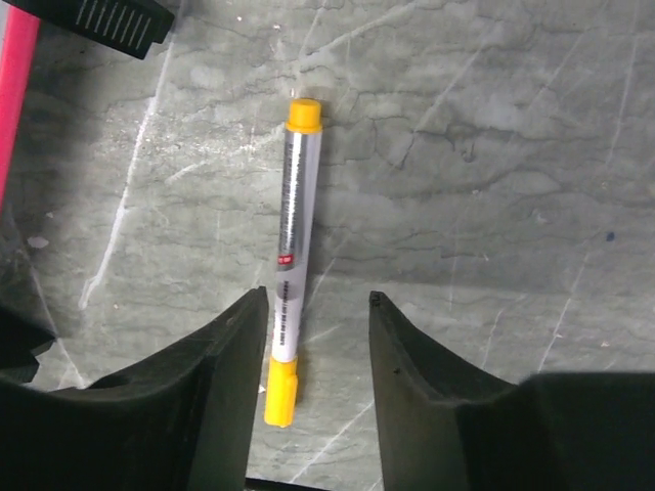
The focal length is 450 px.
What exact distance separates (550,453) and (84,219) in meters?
0.170

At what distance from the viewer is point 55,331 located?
0.642ft

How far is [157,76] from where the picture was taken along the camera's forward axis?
132mm

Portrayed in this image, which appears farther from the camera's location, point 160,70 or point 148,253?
point 148,253

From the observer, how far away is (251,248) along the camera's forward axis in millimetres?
161

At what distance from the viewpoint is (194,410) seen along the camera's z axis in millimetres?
70

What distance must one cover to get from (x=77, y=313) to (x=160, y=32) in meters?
0.130

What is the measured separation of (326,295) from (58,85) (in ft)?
0.368

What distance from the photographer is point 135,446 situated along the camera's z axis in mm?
53

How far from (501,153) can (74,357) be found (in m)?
0.200

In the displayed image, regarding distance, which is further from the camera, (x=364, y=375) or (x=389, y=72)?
(x=364, y=375)

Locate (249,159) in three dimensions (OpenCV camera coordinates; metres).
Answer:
(-0.025, -0.028, 0.143)

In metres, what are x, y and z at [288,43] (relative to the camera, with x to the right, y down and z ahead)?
(-0.011, -0.056, 0.124)

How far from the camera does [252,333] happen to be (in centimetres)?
11.9

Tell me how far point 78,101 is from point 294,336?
11.0cm

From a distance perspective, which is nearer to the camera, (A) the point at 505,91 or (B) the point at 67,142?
(A) the point at 505,91

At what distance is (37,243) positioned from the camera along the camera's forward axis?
17.1 centimetres

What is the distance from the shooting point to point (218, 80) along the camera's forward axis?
0.430ft

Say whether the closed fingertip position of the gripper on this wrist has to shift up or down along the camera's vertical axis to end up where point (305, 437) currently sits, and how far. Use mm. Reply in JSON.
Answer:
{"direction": "down", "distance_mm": 75}

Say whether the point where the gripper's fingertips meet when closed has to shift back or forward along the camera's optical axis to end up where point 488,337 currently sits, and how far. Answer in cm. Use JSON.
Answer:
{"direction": "forward", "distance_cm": 2.1}

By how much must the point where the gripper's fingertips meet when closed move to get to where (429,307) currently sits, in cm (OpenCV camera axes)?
(4.2, 0.5, 1.7)

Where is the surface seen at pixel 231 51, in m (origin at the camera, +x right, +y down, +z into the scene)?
(-0.027, -0.055, 0.127)

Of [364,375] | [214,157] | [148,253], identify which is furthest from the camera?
[364,375]

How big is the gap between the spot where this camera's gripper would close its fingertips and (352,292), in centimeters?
2.2

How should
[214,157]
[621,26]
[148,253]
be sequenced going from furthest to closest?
1. [148,253]
2. [214,157]
3. [621,26]

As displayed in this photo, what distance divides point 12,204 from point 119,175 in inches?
1.82

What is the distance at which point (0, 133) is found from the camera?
0.387 feet
